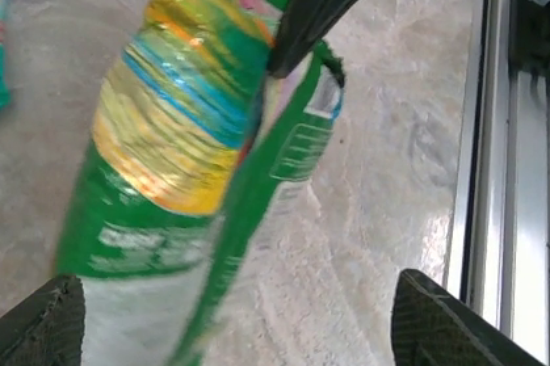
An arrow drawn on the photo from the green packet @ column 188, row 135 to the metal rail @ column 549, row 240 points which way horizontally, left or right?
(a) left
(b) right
b

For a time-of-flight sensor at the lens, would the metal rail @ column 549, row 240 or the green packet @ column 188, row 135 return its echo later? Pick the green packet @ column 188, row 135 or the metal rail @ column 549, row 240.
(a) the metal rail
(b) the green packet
a

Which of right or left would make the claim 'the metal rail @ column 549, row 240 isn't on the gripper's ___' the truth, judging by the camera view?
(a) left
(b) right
a

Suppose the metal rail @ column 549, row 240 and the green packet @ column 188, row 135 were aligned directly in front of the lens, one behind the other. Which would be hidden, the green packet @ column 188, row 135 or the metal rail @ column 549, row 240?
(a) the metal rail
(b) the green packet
a

